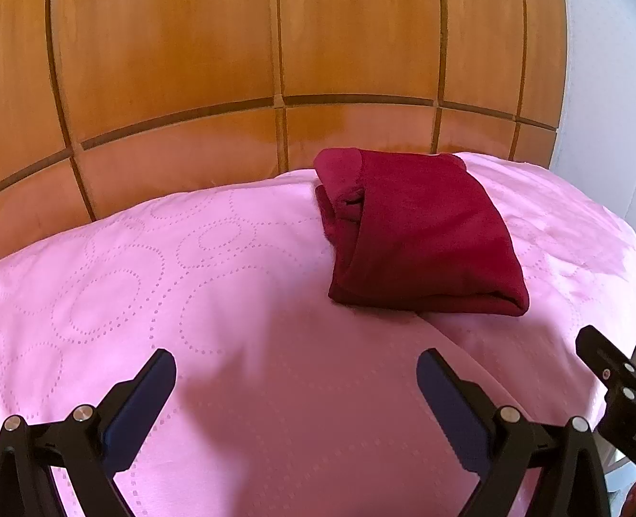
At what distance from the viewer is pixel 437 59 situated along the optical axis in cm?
51.7

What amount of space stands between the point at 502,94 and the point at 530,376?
819 millimetres

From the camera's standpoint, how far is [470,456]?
63 mm

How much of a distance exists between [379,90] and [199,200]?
42.5 centimetres

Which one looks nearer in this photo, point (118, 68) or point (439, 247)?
point (439, 247)

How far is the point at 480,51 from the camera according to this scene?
0.53 m

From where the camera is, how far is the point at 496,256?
242 mm

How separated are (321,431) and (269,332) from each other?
3.14 inches

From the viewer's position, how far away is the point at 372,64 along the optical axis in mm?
488

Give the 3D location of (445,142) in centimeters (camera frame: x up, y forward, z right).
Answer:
(29.9, 66.9, 33.3)

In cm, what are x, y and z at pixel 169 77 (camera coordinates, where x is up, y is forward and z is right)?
(30.6, 37.5, -23.8)

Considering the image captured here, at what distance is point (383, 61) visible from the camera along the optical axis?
0.49 m

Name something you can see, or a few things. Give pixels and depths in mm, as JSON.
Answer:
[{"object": "pink bedspread", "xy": [199, 285], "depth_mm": 238}, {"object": "dark red garment", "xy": [424, 233], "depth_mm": 232}]

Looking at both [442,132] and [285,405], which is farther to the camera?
[442,132]

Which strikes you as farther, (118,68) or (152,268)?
(118,68)

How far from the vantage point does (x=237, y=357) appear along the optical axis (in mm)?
186

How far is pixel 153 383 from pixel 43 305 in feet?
0.94

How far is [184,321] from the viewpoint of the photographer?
208 mm
